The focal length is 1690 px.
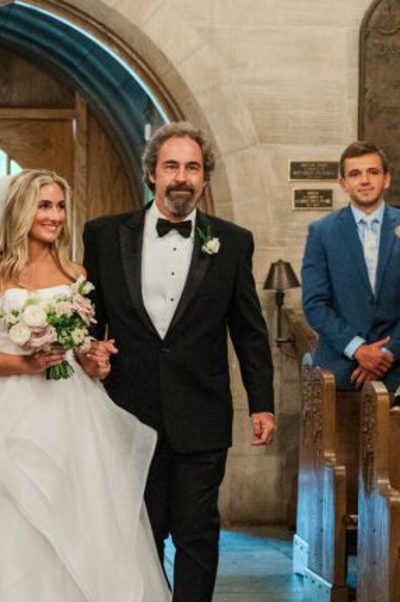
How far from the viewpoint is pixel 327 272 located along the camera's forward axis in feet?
26.1

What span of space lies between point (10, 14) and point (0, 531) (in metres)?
5.89

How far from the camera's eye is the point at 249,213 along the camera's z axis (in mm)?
9693

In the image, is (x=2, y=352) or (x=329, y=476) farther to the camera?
(x=329, y=476)

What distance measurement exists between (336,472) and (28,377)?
1713 millimetres

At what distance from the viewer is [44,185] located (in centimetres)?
595

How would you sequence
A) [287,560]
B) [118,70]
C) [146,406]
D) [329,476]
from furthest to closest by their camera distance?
1. [118,70]
2. [287,560]
3. [329,476]
4. [146,406]

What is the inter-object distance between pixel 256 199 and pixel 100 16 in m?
1.35

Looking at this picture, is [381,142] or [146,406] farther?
[381,142]

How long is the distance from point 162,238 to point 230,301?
32 centimetres

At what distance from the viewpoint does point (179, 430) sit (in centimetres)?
582

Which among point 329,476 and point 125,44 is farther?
point 125,44

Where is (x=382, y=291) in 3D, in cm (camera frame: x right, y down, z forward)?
(84, -4, 793)

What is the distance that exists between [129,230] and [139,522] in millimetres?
1046

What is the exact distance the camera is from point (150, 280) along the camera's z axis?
5969 mm

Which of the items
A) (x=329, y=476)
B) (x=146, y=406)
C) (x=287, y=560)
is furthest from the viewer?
(x=287, y=560)

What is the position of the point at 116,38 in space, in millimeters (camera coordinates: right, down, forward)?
(-474, -1476, 9738)

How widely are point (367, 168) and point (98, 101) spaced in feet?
13.0

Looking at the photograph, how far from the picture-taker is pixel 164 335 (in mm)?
5938

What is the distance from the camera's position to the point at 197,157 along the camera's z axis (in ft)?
19.4

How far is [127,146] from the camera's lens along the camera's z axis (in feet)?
37.7

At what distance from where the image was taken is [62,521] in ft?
18.4

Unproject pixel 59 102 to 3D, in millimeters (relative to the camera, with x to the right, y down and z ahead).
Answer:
(-967, -1353, 11759)
